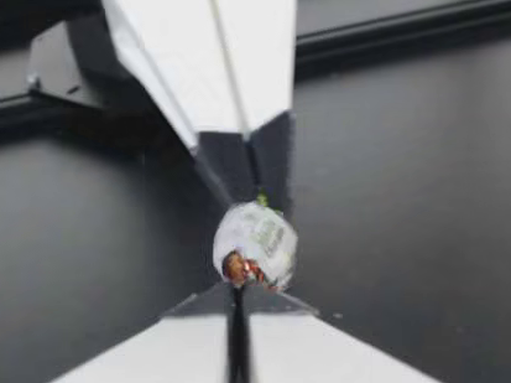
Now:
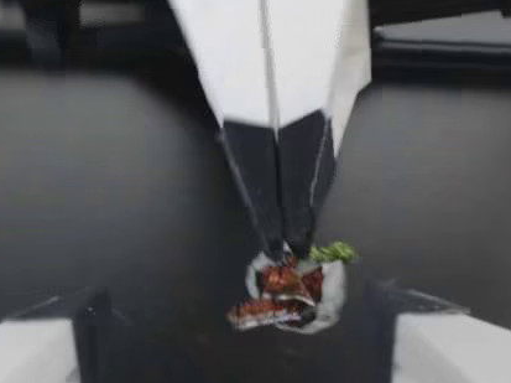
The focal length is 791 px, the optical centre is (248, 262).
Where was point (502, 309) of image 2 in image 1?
[470, 272]
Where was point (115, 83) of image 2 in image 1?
[41, 152]
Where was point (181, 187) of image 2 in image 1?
[125, 237]
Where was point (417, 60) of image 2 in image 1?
[331, 50]
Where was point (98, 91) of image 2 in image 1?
[25, 164]
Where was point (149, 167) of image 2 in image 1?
[89, 226]
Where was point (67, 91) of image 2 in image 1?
out of view
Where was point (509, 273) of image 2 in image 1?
[468, 235]
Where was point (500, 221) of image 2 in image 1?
[448, 185]
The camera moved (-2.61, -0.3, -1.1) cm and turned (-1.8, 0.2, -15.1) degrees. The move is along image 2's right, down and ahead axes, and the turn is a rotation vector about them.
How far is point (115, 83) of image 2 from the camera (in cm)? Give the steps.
In image 1: (41, 152)
Lens distortion: small
Corrected for the turn = (41, 152) rotated by (1.8, -0.2, 15.1) degrees = (76, 76)
Parallax in x = 76 - 115 = -39 px
Pixels from centre = 76 - 248 = -172 px
Depth = (focal length * move right - pixels from centre * move ahead) / parallax = (791 * (-2.61) - (-172) * (-1.1)) / (-39) = (-2064.51 - 189.2) / (-39) = -2253.71 / (-39) = 57.8 cm
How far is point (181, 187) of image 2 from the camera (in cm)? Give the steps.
In image 1: (125, 237)
Lens distortion: small
Corrected for the turn = (125, 237) rotated by (1.8, -0.2, 15.1) degrees = (136, 181)
Parallax in x = 136 - 181 = -45 px
Pixels from centre = 136 - 248 = -112 px
Depth = (focal length * move right - pixels from centre * move ahead) / parallax = (791 * (-2.61) - (-112) * (-1.1)) / (-45) = (-2064.51 - 123.2) / (-45) = -2187.71 / (-45) = 48.6 cm
